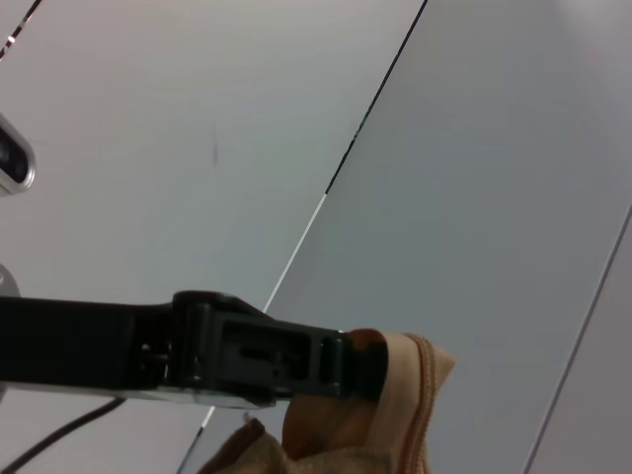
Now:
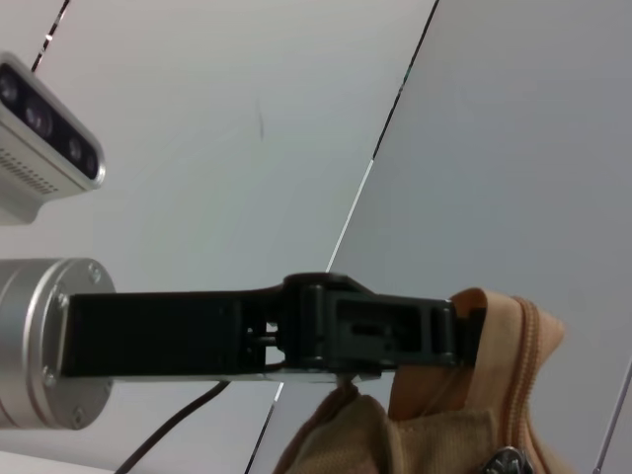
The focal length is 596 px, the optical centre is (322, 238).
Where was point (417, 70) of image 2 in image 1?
[374, 118]
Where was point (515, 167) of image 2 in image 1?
[454, 221]
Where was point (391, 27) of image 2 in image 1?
[353, 74]
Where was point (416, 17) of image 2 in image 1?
[378, 68]
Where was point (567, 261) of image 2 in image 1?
[492, 315]
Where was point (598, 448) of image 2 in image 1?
out of view
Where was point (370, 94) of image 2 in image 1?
[327, 135]
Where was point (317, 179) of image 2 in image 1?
[266, 211]
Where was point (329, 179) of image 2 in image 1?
[277, 212]
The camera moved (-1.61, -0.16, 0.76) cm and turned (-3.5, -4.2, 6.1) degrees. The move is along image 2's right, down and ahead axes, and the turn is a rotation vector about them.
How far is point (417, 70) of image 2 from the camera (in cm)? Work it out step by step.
Match in image 1: (374, 118)
Lens distortion: small
Without the rotation = (374, 118) rotated by (3.5, 4.2, -6.1) degrees = (404, 71)
Shift in x = 404 − 417 = -13 px
Pixels from centre = 404 − 322 = 82 px
Depth = (focal length × move right − pixels from centre × move ahead) ÷ shift = (596 × (-1.61) − 82 × 0.76) ÷ (-13) = (-959.56 − 62.32) ÷ (-13) = -1021.88 ÷ (-13) = 78.6 cm
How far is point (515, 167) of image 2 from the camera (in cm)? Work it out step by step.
Match in image 1: (454, 221)
Lens distortion: small
Without the rotation = (454, 221) rotated by (3.5, 4.2, -6.1) degrees = (497, 167)
Shift in x = 497 − 515 = -18 px
Pixels from centre = 497 − 322 = 175 px
Depth = (focal length × move right − pixels from centre × move ahead) ÷ shift = (596 × (-1.61) − 175 × 0.76) ÷ (-18) = (-959.56 − 133) ÷ (-18) = -1092.56 ÷ (-18) = 60.7 cm
